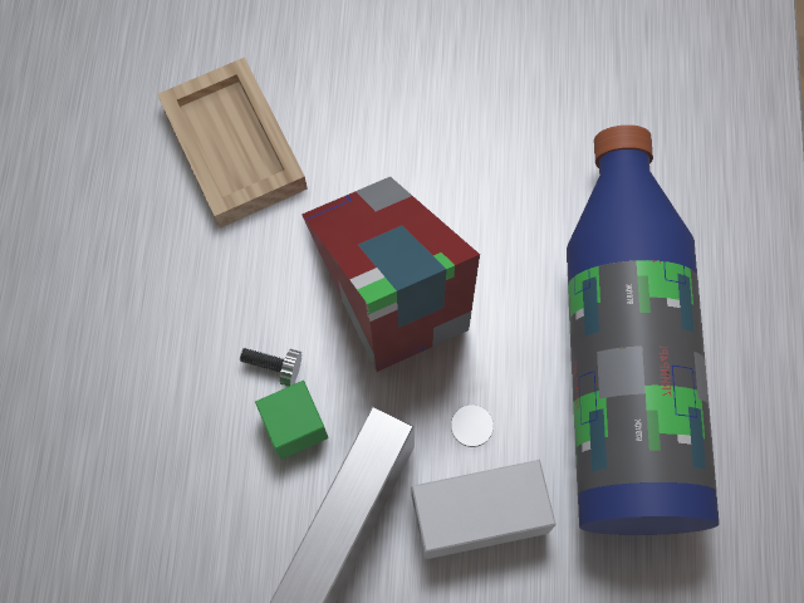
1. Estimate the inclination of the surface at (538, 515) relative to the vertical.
90°.
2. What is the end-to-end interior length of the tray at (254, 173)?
0.066 m.
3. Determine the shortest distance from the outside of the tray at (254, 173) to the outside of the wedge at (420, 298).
0.012 m.
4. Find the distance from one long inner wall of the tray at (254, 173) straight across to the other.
0.036 m.
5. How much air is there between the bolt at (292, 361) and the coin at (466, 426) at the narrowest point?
0.084 m.
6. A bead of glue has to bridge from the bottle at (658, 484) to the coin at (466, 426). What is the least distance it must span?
0.044 m.
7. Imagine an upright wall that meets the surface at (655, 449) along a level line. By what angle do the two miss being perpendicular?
2°.
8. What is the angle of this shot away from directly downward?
19°.
